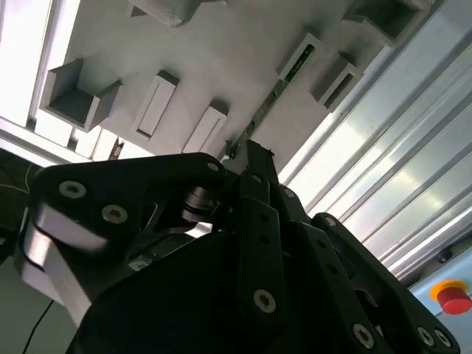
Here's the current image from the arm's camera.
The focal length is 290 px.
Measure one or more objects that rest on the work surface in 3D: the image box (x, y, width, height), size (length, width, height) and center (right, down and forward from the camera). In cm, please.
gray rectangular slot holder: [277, 30, 46, 50], [3.5, 1.4, 2.6], [4.2, -9.1, 21.2] cm
gray rectangular slot holder: [312, 55, 51, 57], [3.4, 1.8, 2.7], [7.4, -7.3, 22.2] cm
gray rectangular slot holder: [40, 59, 81, 73], [4.4, 3.6, 3.6], [-11.9, -6.4, 22.5] cm

